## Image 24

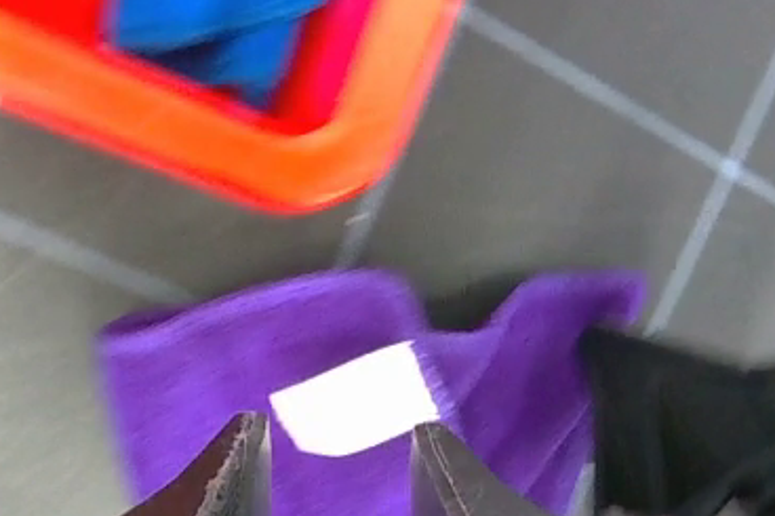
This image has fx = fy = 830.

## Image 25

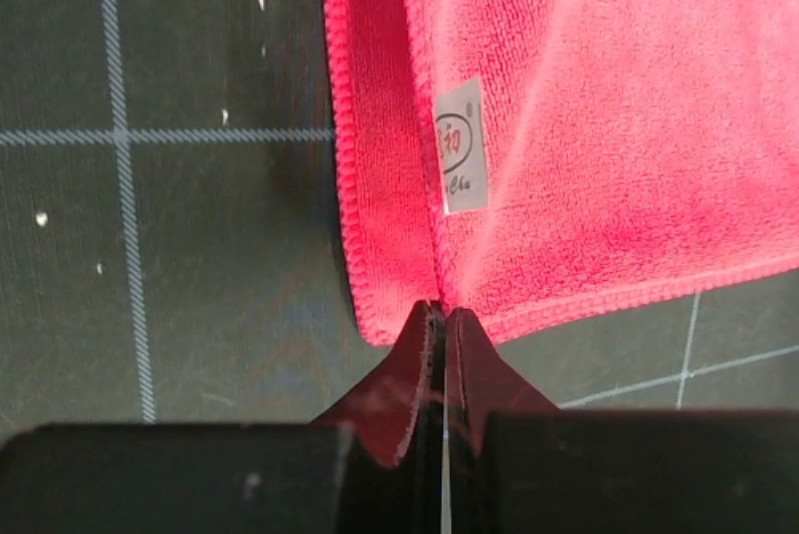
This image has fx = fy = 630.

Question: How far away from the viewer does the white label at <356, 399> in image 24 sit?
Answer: 22.0 cm

